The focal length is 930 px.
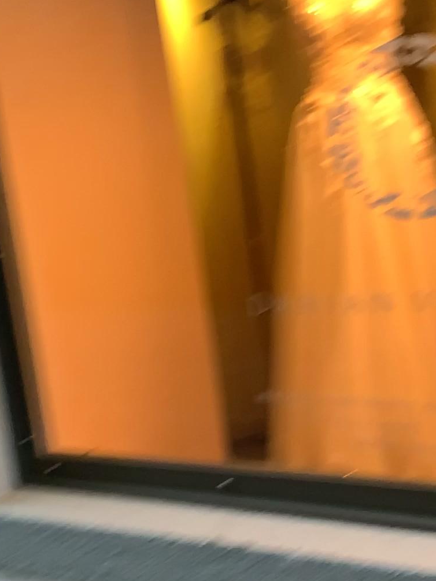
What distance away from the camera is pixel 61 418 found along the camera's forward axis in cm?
256

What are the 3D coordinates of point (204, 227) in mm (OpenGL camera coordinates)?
(-54, 248, -3635)

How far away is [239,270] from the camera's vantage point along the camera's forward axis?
3.72 metres

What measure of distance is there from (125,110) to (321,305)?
2.74 ft

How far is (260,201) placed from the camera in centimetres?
377

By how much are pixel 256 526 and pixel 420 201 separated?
1.13m

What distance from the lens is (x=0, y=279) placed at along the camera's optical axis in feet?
7.85

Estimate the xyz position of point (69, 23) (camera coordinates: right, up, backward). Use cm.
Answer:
(-42, 75, -260)

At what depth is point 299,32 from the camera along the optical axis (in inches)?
104

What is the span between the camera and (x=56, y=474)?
94.6 inches

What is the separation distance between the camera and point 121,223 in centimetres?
278

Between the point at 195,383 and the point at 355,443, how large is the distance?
123 centimetres

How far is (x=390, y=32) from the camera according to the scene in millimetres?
2616

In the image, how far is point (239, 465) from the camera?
222 cm

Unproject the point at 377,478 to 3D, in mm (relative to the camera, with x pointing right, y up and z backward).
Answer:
(333, -393, -1925)
